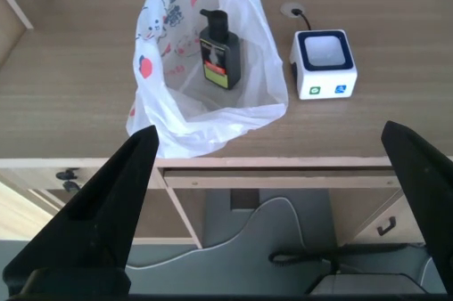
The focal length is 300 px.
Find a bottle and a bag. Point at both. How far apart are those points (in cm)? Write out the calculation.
Bottle: pixel (218, 39), depth ≈ 46.9 cm
Bag: pixel (201, 114), depth ≈ 41.2 cm
Gap in the image plane ≈ 12.7 cm
Depth gap = 46.9 − 41.2 = 5.7 cm
Distance = √(gap in the image plane² + depth gap²) = √(12.7² + 5.7²) = 13.9 cm
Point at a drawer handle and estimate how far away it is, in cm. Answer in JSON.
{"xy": [382, 231], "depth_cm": 81.3}
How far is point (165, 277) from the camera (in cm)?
104.4
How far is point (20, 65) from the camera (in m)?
0.586
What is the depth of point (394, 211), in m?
0.738
